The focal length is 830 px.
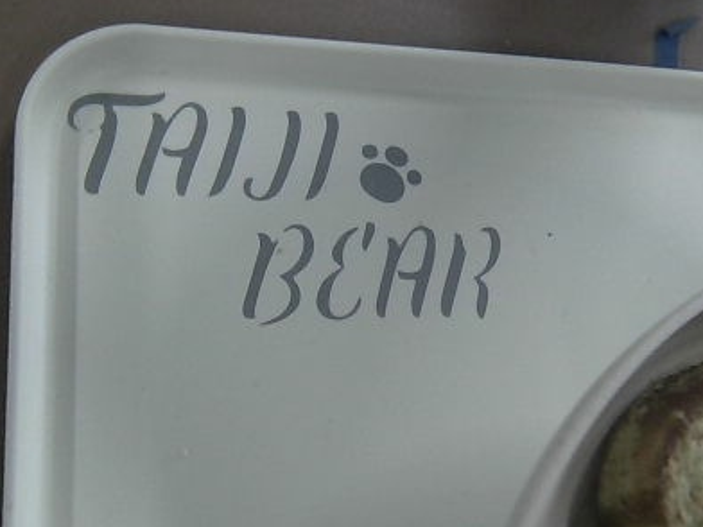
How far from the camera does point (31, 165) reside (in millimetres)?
242

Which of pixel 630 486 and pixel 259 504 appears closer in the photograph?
pixel 630 486

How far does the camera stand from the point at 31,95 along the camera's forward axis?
0.802 ft

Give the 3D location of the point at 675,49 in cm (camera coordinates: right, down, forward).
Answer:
(11.9, -7.9, 30.7)

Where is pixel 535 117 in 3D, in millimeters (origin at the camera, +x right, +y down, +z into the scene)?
(63, -50, 285)

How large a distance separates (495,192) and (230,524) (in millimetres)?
134

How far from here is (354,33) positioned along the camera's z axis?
0.279 meters

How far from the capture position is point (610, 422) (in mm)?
177

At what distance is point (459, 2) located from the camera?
0.291 metres

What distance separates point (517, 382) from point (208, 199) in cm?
11.1

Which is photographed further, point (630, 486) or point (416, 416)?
point (416, 416)

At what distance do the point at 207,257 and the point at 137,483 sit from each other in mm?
67

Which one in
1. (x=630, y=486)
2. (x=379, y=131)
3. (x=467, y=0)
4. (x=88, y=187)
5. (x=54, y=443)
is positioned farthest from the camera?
(x=467, y=0)

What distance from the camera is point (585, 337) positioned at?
27.0 centimetres

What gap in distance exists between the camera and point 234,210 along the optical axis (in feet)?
0.834

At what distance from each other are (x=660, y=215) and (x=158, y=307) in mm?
172

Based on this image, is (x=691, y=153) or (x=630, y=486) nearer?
(x=630, y=486)

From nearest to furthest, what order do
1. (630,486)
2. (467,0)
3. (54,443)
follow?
(630,486) < (54,443) < (467,0)

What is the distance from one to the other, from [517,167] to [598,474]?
131mm

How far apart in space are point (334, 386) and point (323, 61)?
10.2 centimetres

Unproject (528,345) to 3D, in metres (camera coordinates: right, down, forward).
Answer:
(0.057, 0.026, 0.265)

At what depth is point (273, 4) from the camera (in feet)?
0.903

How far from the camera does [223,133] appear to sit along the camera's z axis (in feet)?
0.851
